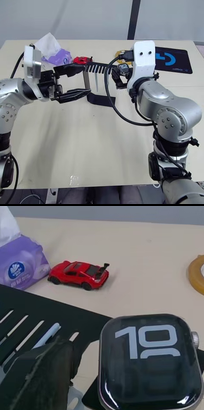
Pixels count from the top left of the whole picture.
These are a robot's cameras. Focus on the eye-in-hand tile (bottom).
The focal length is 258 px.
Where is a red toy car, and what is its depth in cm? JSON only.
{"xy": [77, 274], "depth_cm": 39.6}
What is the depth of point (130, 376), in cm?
9.7
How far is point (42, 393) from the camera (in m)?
0.07
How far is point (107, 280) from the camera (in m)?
0.42
